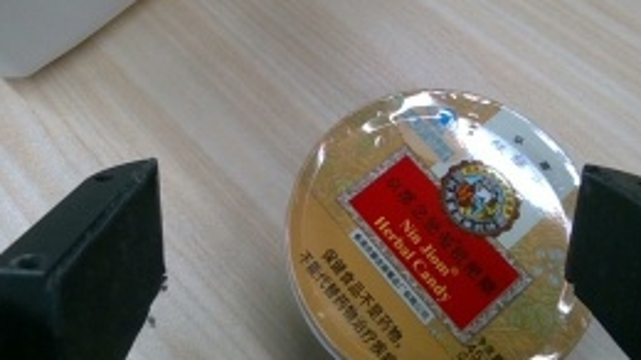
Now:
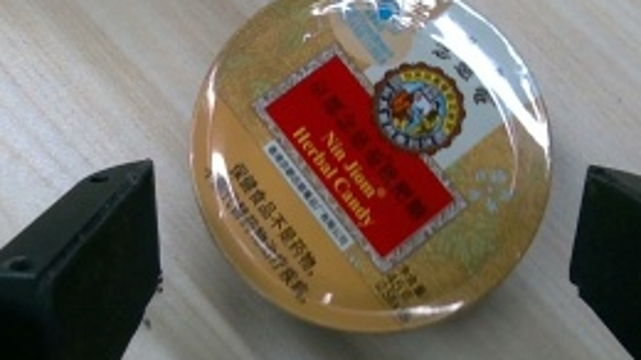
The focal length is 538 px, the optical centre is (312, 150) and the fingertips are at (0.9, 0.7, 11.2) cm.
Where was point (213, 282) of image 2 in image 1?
out of view
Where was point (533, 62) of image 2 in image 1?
[572, 157]
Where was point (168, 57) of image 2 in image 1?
[252, 164]
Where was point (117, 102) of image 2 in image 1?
[209, 203]
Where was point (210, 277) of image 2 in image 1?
out of view
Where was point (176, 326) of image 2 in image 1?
out of view
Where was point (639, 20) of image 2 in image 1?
out of view
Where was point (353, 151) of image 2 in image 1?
[427, 235]
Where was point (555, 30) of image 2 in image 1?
[586, 130]
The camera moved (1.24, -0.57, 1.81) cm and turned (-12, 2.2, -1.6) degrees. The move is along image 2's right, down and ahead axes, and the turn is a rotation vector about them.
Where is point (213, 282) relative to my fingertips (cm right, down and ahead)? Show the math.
In image 1: out of view, so can't triangulate
Depth ≈ 12.2 cm
Right of the camera = (x − centre x) × depth ÷ focal length = (213 − 312) × 12.2 ÷ 538 = -2.2 cm
Down from the camera = (y − centre y) × depth ÷ focal length = (282 − 150) × 12.2 ÷ 538 = 3.0 cm
Offset = (right, down, depth) − fingertips = (-2.2, 3.0, 12.2) − (0.9, 0.7, 11.2) = (-3.1, 2.3, 1.0) cm
Would the fingertips close on that exact spot? no
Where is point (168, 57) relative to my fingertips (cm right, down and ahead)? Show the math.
In image 1: (252, 164)
Lens distortion: small
With the camera's turn undone = (252, 164) rotated by (12, -2.2, 1.6) degrees = (231, 48)
Parallax in x = 231 − 168 = 63 px
Pixels from centre = 231 − 312 = -81 px
Depth = (focal length × move right − pixels from centre × move ahead) ÷ parallax = (538 × 1.24 − (-81) × 1.81) ÷ 63 = (667.12 − (-146.61)) ÷ 63 = 813.73 ÷ 63 = 12.9 cm
Right of the camera = (x − centre x) × depth ÷ focal length = (168 − 312) × 12.9 ÷ 538 = -3.5 cm
Down from the camera = (y − centre y) × depth ÷ focal length = (57 − 150) × 12.9 ÷ 538 = -2.2 cm
Offset = (right, down, depth) − fingertips = (-3.5, -2.2, 12.9) − (0.9, 0.7, 11.2) = (-4.4, -2.9, 1.7) cm
Would the fingertips close on that exact spot? no
